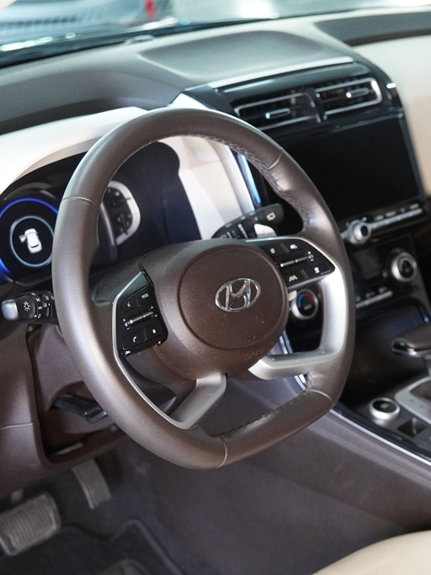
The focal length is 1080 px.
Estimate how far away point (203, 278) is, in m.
1.056
